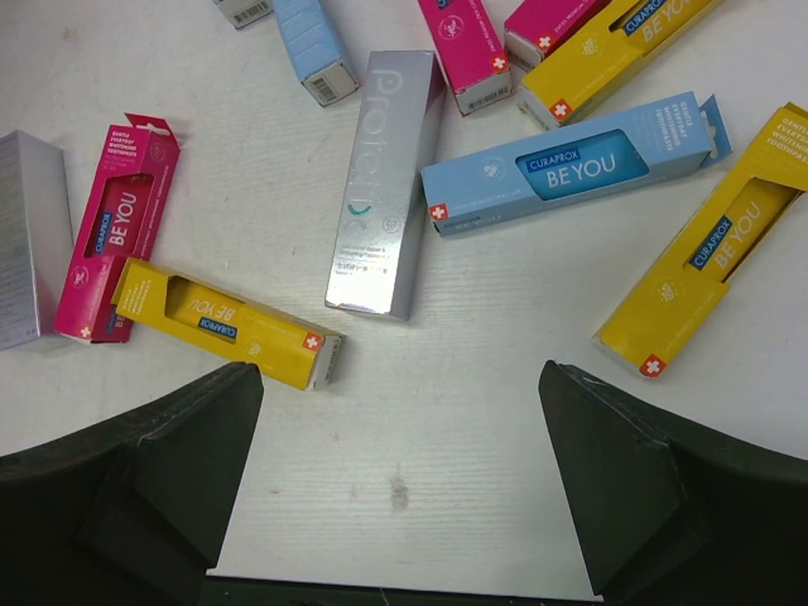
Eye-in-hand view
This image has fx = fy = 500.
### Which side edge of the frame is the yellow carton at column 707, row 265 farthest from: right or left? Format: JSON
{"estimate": "left"}

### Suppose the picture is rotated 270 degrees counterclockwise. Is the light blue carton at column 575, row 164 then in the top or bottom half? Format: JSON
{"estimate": "bottom"}

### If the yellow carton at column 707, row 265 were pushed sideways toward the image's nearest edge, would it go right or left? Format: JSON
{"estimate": "right"}

